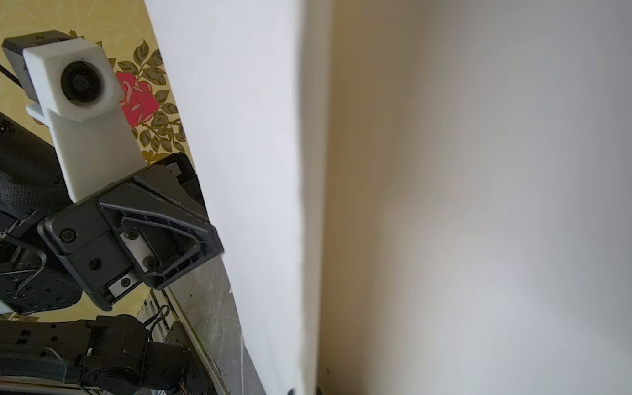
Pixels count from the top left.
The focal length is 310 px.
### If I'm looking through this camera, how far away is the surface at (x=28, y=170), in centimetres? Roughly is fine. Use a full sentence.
In camera coordinates, the surface at (x=28, y=170) has a depth of 20cm.

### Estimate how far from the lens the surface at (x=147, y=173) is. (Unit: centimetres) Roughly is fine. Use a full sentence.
Seen from the camera, the surface at (x=147, y=173) lies at a depth of 17cm.

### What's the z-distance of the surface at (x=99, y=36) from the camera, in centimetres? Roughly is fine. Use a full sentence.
The camera is separated from the surface at (x=99, y=36) by 59cm.

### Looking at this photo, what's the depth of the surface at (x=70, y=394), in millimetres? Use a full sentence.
In camera coordinates, the surface at (x=70, y=394) has a depth of 600mm.

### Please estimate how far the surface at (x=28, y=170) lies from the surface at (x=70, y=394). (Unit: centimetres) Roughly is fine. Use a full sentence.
A string stretched from the surface at (x=28, y=170) to the surface at (x=70, y=394) would measure 67cm.

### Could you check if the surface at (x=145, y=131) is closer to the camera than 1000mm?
Yes.

